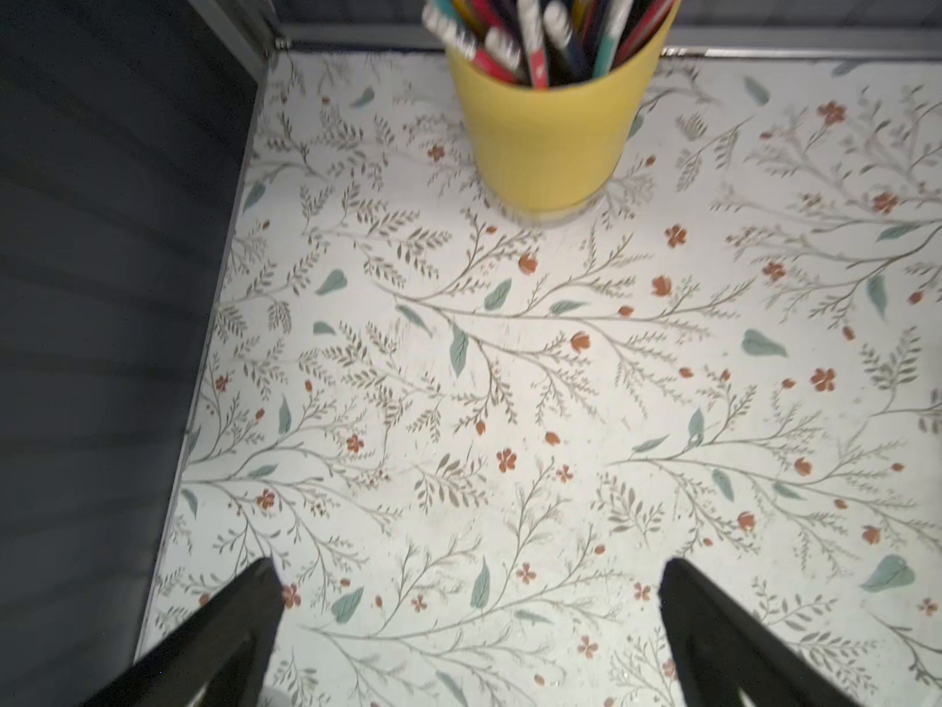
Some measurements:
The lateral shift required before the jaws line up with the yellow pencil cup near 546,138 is 0.040 m right.
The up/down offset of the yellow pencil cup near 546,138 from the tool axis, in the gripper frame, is 0.088 m up.
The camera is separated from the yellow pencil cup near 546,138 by 0.204 m.
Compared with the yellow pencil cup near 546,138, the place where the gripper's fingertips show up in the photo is lower.
